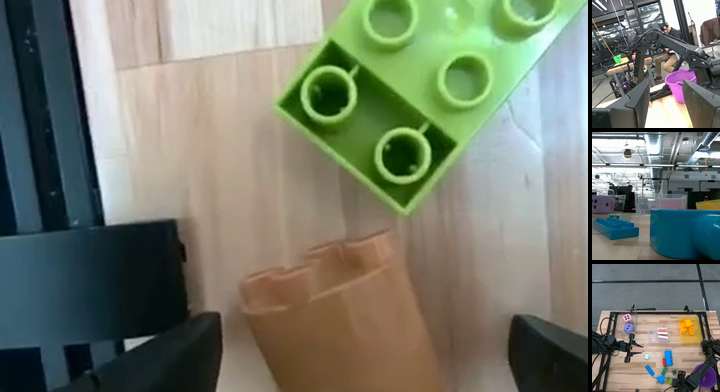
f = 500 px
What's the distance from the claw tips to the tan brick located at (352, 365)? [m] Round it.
0.02 metres
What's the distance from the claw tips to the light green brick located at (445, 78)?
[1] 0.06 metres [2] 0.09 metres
1
